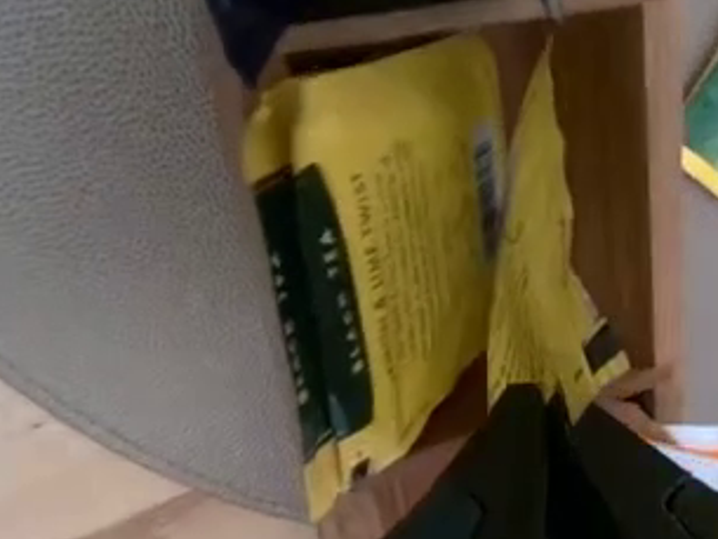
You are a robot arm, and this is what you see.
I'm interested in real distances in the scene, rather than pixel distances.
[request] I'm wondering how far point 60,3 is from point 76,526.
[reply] roughly 11.1 cm
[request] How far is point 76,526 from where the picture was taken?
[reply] roughly 18.0 cm
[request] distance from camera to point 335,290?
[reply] roughly 11.6 cm
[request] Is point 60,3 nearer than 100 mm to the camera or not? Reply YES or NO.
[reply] NO
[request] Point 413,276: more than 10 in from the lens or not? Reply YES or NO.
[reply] NO
